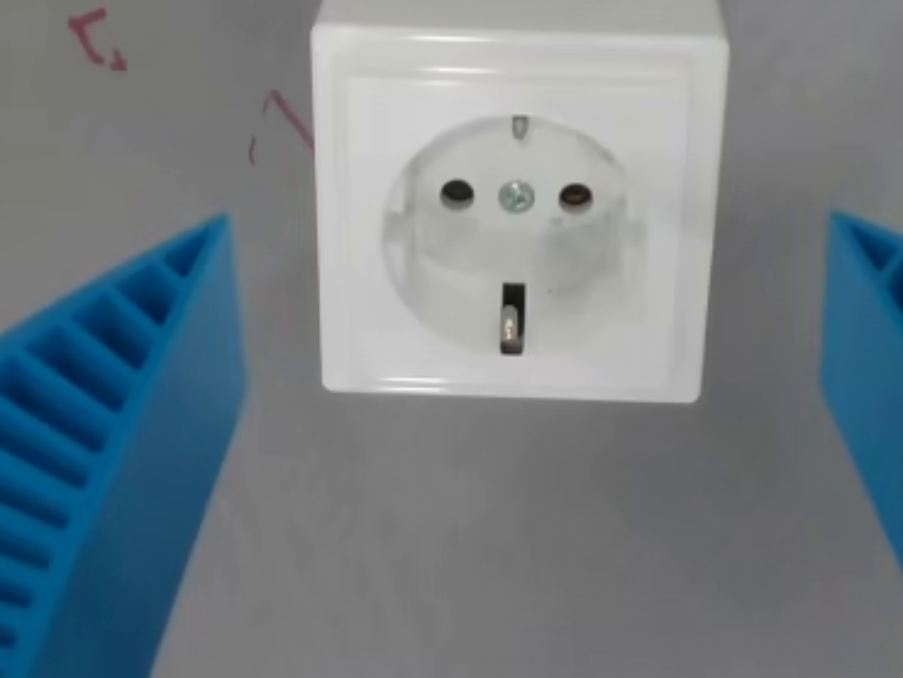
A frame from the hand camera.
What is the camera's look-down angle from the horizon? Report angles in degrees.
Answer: 62
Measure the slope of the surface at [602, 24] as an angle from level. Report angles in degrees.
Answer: 88
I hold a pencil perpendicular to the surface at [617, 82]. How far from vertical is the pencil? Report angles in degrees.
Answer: 9
